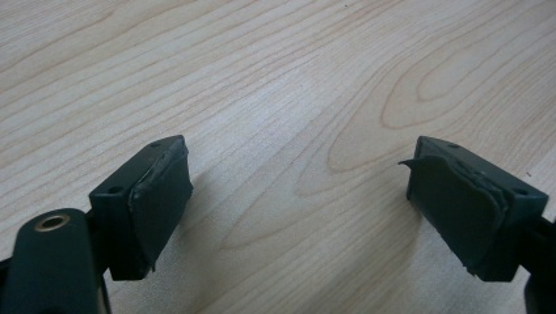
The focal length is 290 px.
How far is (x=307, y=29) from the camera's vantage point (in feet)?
0.449

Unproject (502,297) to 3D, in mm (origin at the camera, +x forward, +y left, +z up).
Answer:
(88, -70, -44)

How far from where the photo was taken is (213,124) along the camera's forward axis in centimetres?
11.5

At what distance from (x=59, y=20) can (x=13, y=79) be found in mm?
38

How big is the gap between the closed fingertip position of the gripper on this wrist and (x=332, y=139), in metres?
0.014

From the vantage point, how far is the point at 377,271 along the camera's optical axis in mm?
92

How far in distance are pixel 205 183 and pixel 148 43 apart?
7.8cm

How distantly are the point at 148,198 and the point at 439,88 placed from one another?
12.1 centimetres

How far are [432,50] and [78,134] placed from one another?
158 millimetres

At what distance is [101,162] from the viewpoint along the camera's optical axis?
108mm

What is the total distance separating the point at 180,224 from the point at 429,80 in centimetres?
11.8

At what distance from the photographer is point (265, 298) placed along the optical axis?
0.291 ft

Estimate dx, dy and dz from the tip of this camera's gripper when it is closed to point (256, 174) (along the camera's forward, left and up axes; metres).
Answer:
(-0.006, 0.018, -0.005)

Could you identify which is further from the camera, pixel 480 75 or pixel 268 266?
pixel 480 75

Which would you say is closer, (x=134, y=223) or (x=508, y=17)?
(x=134, y=223)

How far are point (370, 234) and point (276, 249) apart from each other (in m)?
0.032

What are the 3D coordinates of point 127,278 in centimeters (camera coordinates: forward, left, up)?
(6.7, 3.6, -2.9)

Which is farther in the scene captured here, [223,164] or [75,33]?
[75,33]

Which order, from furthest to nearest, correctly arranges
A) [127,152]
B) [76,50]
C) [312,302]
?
[76,50] > [127,152] > [312,302]

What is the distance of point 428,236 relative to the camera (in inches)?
3.79

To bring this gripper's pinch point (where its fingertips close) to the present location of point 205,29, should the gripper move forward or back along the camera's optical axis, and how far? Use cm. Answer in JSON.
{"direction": "forward", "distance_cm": 2.6}

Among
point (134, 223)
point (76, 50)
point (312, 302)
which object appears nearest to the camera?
point (134, 223)

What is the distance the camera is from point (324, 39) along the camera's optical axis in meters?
0.134

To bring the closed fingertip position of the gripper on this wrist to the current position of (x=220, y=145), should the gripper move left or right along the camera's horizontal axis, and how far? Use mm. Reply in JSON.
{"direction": "left", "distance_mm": 32}

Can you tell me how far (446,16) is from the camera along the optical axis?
141 mm

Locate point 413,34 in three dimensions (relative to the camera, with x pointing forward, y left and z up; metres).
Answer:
(0.135, -0.065, 0.059)

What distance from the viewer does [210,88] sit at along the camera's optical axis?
4.82 inches
